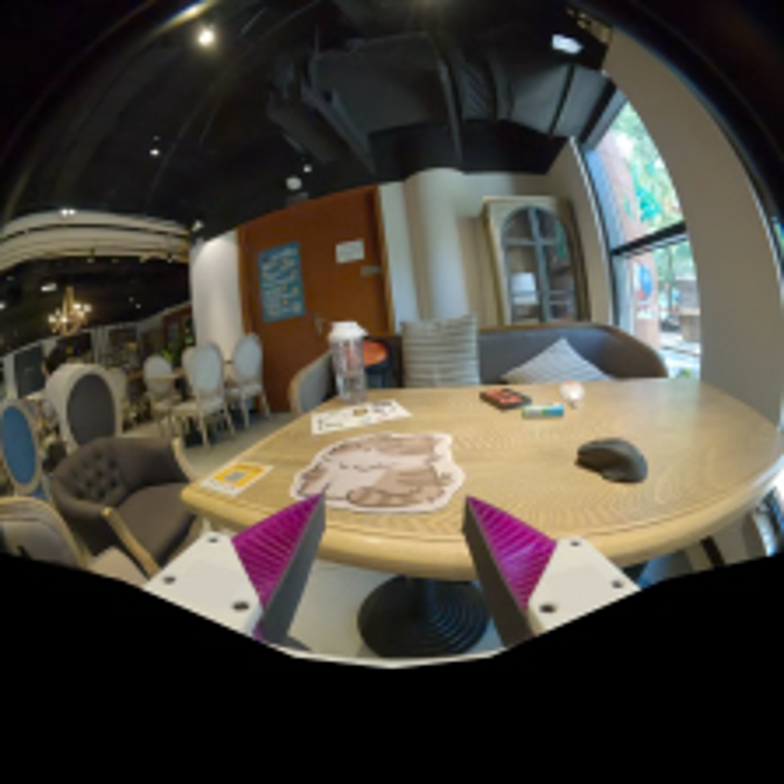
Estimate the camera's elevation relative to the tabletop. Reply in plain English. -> The camera is at 21.9 cm.
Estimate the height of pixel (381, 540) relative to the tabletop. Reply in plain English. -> Its height is 0.0 cm.
